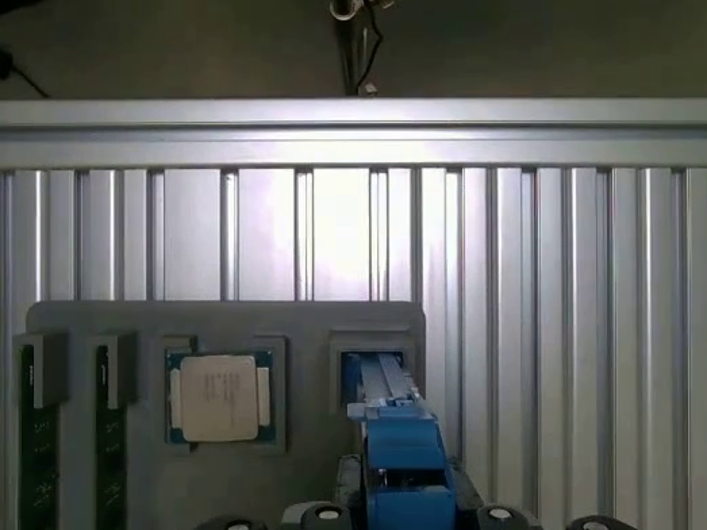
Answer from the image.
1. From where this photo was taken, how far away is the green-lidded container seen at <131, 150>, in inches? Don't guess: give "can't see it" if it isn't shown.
can't see it
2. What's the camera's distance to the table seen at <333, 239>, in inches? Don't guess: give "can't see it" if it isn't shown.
11.1 inches
